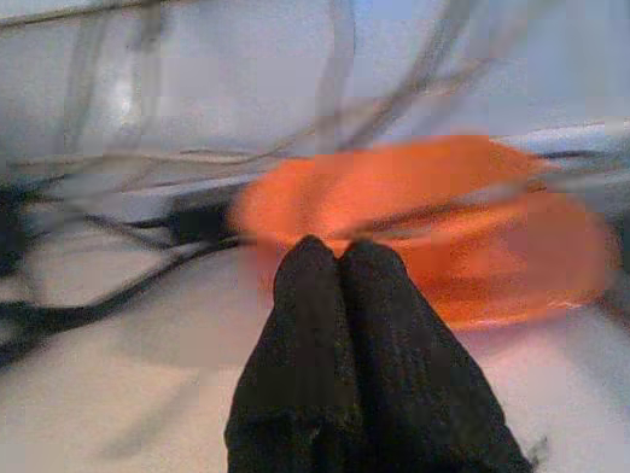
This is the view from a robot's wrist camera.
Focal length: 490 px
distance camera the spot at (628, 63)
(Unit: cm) 44.3 centimeters
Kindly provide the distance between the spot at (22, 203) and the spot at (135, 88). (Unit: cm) 14.3 centimeters
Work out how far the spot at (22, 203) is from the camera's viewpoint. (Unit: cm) 42.1 centimeters
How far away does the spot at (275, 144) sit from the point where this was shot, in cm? 45.7 centimeters
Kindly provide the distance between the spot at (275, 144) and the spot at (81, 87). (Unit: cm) 18.4 centimeters
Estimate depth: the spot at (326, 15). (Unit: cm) 41.7 centimeters
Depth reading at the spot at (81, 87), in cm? 43.5 centimeters
